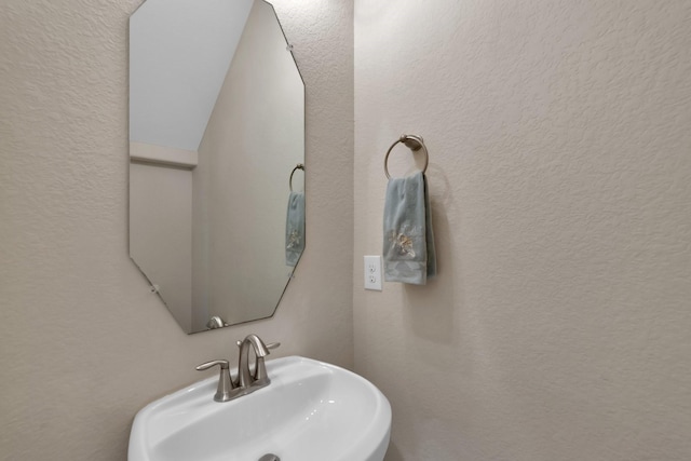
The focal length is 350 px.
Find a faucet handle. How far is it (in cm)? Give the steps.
Location: (221, 379)
Edges: (212, 361), (229, 400)
Size in the image = sqrt((229 - 212)^2 + (400 - 361)^2) = 43 px
Actual size: about 10.7 cm
Distance = focal length * actual size / size in the image = 350 * 10.7 / 43 = 87.1 cm
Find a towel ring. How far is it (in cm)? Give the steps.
Location: (412, 146)
Edges: (384, 160), (423, 144)
Size in the image = sqrt((423 - 384)^2 + (160 - 144)^2) = 42 px
Actual size: about 12.4 cm
Distance = focal length * actual size / size in the image = 350 * 12.4 / 42 = 103.3 cm
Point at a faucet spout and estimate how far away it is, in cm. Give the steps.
Location: (258, 364)
Edges: (251, 384), (253, 334)
Size in the image = sqrt((253 - 251)^2 + (384 - 334)^2) = 50 px
Actual size: about 13.2 cm
Distance = focal length * actual size / size in the image = 350 * 13.2 / 50 = 92.4 cm
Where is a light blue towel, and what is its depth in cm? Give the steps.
Location: (408, 231)
Edges: (407, 176), (410, 283)
Size in the image = sqrt((410 - 407)^2 + (283 - 176)^2) = 107 px
Actual size: about 30.3 cm
Distance = focal length * actual size / size in the image = 350 * 30.3 / 107 = 99.1 cm
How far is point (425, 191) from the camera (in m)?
0.981
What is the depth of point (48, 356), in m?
0.713
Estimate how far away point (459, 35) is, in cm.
96.6
